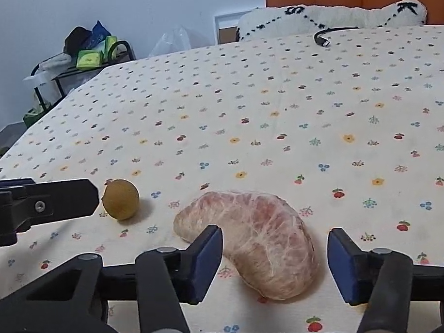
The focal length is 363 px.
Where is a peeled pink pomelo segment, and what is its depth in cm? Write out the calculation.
Position in the image: (259, 240)
Edges: (233, 266), (282, 199)
Apparent span = sqrt((282 - 233)**2 + (266 - 199)**2) = 83 px
True span ~ 4.3 cm
Distance = focal length * true span / apparent span = 363 * 4.3 / 83 = 18.8 cm
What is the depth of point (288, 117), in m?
0.30
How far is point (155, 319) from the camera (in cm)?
6.2
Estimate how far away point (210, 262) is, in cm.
11.5
